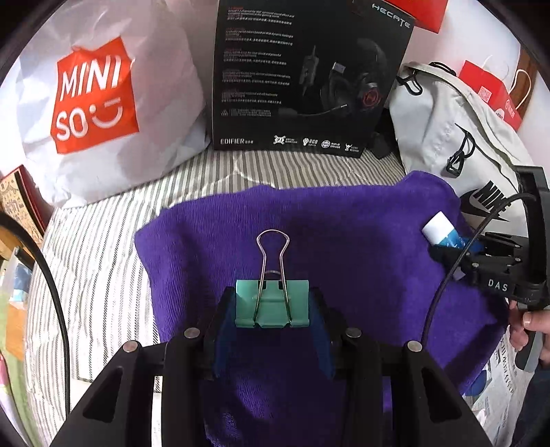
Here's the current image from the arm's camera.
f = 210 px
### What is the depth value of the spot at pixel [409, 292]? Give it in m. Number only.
0.160

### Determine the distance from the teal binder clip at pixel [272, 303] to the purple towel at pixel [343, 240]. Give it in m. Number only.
0.099

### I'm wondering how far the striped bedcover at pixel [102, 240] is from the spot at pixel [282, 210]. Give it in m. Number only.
0.172

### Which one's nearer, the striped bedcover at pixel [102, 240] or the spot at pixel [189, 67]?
spot at pixel [189, 67]

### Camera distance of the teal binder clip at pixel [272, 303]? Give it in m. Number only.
0.111

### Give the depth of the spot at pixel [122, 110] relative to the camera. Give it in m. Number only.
0.101

